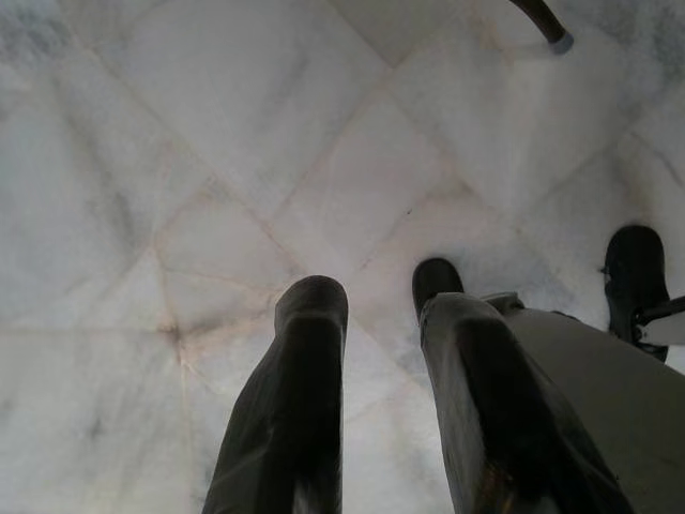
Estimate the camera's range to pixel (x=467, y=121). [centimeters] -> 62.0
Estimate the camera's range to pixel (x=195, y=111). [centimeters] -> 65.9
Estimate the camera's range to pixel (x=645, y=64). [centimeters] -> 59.3
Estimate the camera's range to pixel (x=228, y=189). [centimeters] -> 66.4
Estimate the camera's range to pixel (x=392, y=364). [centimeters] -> 65.8
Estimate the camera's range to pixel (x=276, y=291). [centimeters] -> 67.0
